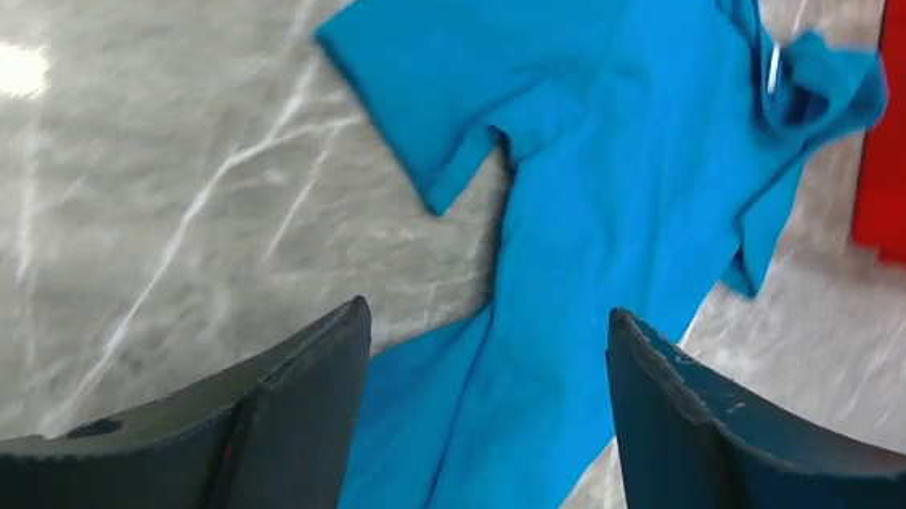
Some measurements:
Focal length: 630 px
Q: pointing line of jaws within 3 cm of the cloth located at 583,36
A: No
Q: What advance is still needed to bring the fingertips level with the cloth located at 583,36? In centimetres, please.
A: 20.1
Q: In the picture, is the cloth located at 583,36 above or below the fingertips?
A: Above
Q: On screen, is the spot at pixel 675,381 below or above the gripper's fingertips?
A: Below
